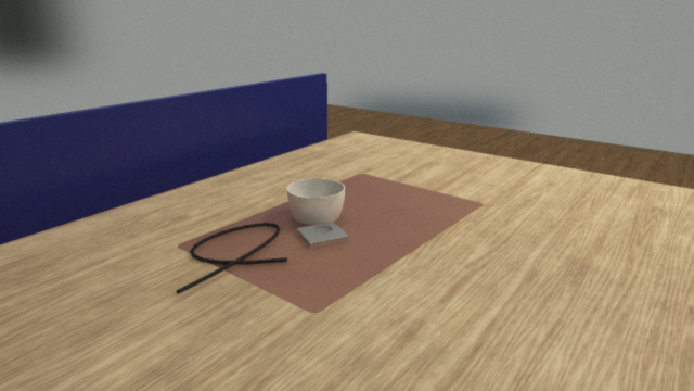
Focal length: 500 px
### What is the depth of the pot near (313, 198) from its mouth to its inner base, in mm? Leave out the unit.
50

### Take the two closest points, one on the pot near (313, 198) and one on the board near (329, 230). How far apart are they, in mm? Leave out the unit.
11

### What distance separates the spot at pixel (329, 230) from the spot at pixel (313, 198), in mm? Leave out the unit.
61

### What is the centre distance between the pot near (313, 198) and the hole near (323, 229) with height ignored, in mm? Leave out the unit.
82

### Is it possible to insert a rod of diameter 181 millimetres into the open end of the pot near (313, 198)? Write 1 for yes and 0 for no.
0

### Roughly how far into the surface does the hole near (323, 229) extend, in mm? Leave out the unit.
4

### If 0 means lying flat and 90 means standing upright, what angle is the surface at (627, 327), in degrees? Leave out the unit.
0

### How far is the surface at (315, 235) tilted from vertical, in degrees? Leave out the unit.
84

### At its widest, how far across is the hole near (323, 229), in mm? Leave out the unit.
32

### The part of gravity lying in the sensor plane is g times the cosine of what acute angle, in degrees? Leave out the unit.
20

